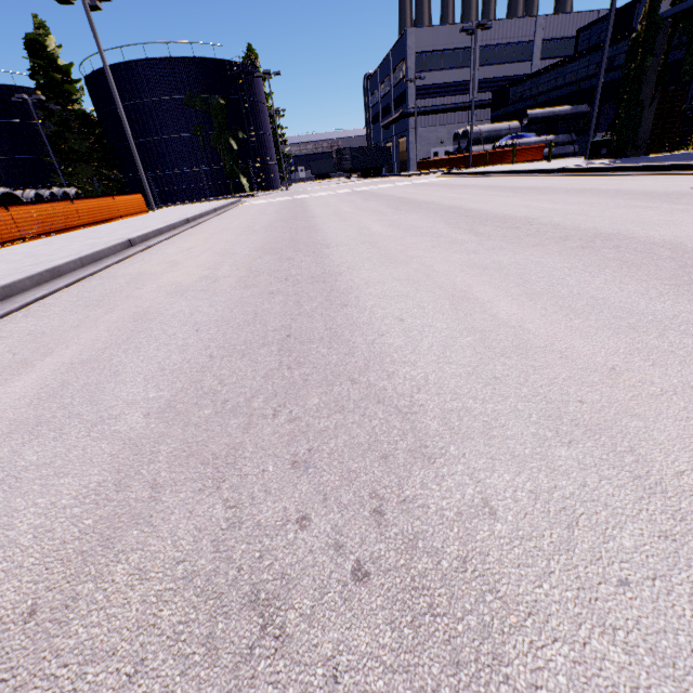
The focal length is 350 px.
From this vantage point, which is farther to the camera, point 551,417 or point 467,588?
point 551,417

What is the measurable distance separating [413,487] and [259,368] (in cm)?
138

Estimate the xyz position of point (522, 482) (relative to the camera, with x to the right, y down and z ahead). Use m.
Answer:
(0.67, 0.52, 1.32)

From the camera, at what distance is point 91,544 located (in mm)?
1286

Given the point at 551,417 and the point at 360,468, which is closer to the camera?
the point at 360,468

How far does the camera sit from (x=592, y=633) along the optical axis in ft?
2.92

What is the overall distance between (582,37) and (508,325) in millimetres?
46038

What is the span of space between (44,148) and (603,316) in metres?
52.7

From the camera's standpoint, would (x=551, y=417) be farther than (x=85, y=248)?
No

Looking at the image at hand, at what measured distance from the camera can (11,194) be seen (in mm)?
14141

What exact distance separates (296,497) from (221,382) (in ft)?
3.69

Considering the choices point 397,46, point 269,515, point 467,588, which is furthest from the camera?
point 397,46

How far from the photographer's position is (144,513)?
1383 mm

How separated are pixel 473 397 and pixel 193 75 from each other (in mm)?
43520

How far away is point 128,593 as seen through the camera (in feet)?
3.64

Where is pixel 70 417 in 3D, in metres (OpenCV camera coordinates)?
(-1.65, 0.42, 2.07)

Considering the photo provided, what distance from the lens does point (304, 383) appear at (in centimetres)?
212

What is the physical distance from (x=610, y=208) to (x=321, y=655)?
8069 mm

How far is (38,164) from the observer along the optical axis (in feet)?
120

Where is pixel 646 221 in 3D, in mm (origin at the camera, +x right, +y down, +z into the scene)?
(4400, -1831, 5074)

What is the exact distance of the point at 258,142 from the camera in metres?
39.2

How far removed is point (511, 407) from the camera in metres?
1.71

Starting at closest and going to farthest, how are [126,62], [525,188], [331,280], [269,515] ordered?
[269,515] < [331,280] < [525,188] < [126,62]
